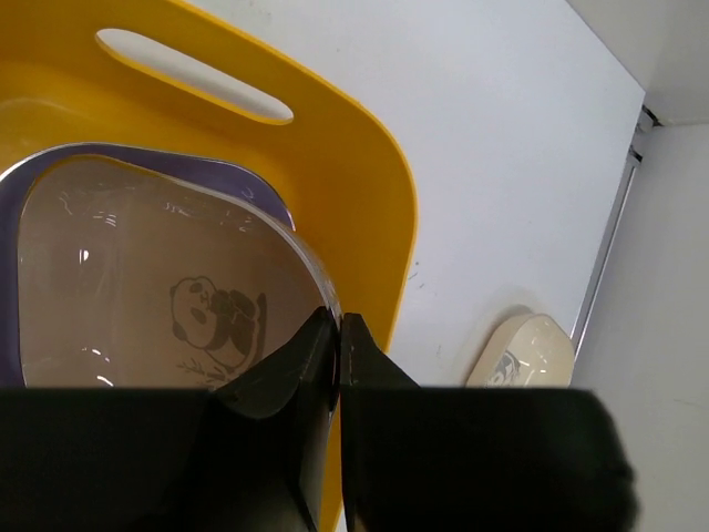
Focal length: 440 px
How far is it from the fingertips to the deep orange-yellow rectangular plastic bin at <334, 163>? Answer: 0.106 metres
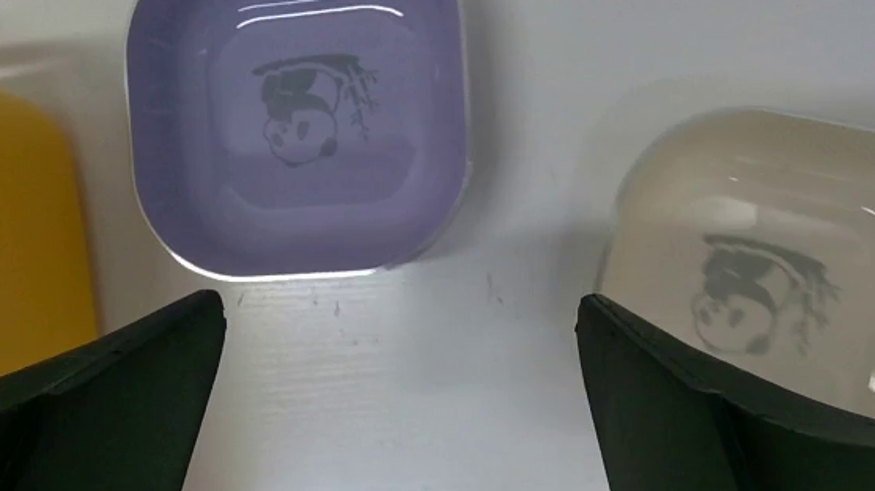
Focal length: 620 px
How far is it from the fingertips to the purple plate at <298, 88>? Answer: 0.167 metres
